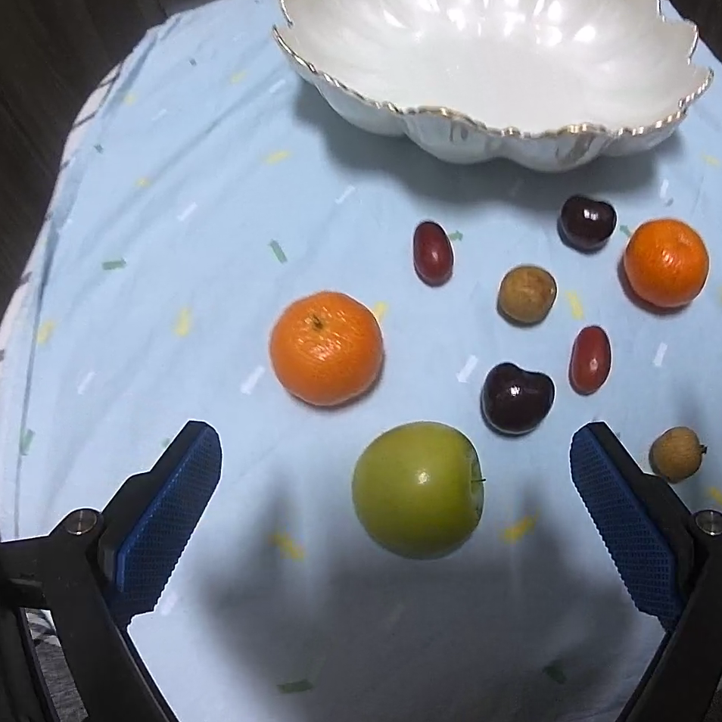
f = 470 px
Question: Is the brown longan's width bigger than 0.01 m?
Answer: yep

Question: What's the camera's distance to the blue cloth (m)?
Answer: 0.253 m

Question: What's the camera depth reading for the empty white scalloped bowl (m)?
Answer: 0.209 m

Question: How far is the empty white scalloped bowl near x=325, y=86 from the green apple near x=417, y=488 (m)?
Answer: 0.183 m

